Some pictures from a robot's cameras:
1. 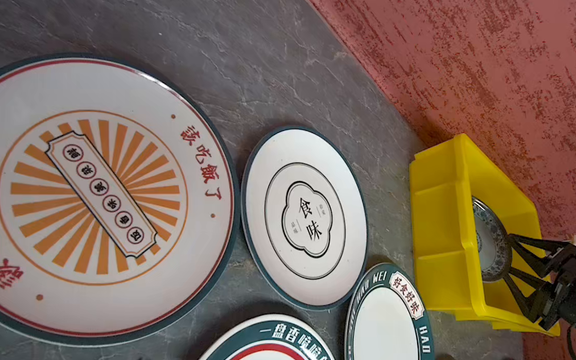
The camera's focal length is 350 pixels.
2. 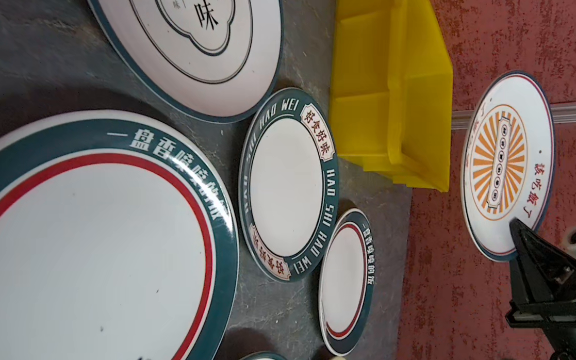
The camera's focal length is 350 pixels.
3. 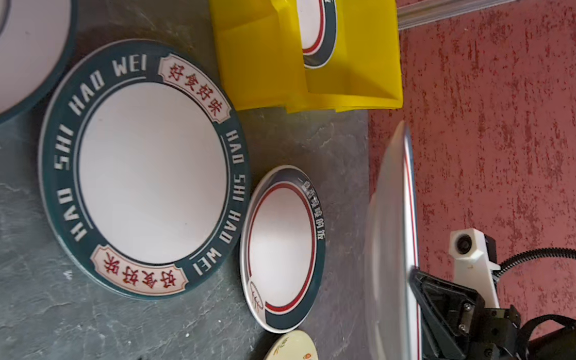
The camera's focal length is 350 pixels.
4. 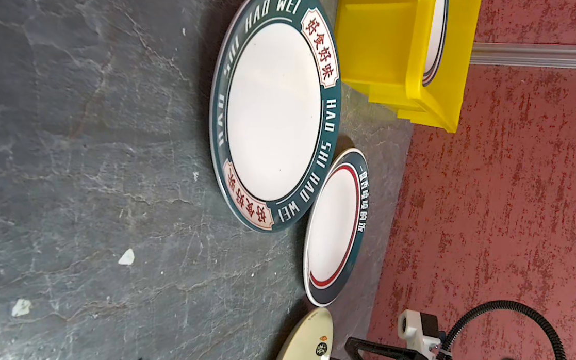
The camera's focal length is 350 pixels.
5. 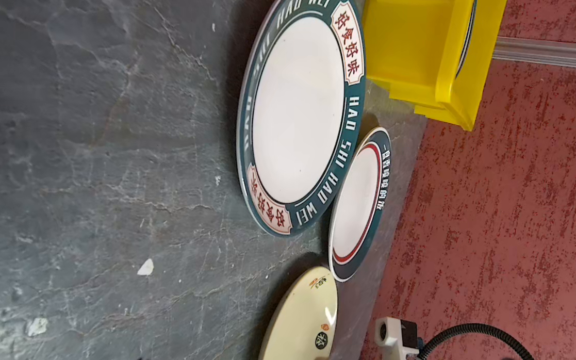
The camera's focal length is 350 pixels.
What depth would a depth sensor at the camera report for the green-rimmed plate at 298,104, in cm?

26.5

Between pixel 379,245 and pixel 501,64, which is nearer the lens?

pixel 379,245

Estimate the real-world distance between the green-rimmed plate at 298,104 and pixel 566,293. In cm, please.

67.7

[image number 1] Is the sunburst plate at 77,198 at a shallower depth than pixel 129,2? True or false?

true

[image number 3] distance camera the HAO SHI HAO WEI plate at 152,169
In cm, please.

28.1

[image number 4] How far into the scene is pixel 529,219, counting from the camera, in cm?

66.2

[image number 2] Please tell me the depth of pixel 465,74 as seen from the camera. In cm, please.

73.3

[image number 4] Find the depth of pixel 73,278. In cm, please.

17.7

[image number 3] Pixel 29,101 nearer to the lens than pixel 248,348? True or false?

true

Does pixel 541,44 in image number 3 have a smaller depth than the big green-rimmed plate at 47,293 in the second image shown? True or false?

false

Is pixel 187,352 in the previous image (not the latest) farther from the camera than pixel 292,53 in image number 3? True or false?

false

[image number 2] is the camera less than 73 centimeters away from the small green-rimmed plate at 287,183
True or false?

true

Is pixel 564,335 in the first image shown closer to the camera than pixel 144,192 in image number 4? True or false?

false

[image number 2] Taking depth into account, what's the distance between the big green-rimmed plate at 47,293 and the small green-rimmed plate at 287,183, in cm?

21.7

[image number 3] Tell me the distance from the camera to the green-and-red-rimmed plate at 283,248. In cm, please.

42.6

